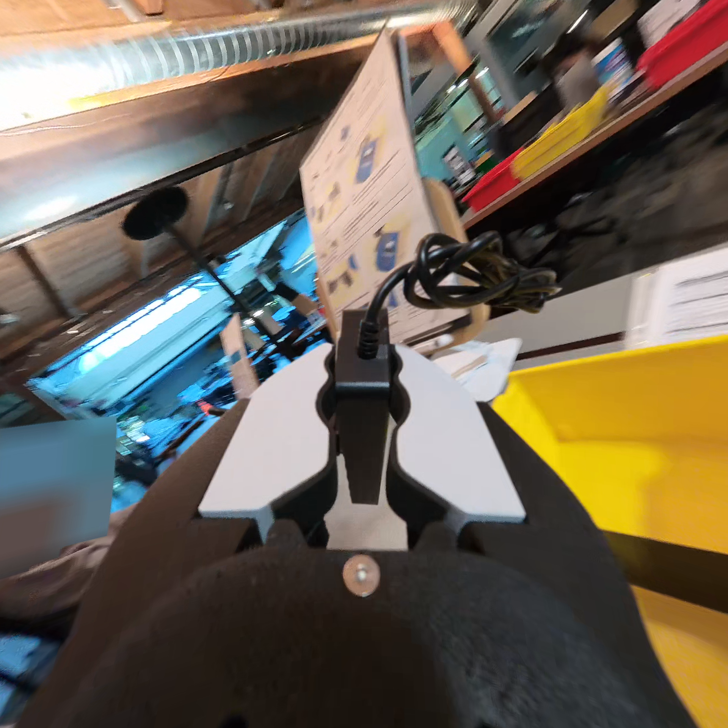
What depth would a depth sensor at the camera report for the surface at [452, 389]? Tell me briefly. Answer: About 10.1 centimetres from the camera.
From this vantage point, how far off is the surface at [186, 529]? Tell me briefly. Answer: About 6.0 centimetres.
Camera distance of the surface at [724, 246]? Answer in a sentence. Answer: I'd say 41.7 centimetres.
Which object lies further away from the lens, the surface at [44, 298] or the surface at [709, 307]? Tell me briefly. Answer: The surface at [44, 298], by depth.
Where along the depth axis is the surface at [414, 236], counting from the camera? Answer in a sentence. Answer: The depth is 43.2 centimetres.
Give me the depth of the surface at [50, 594]. Tell me briefly. Answer: 89.4 centimetres, roughly.
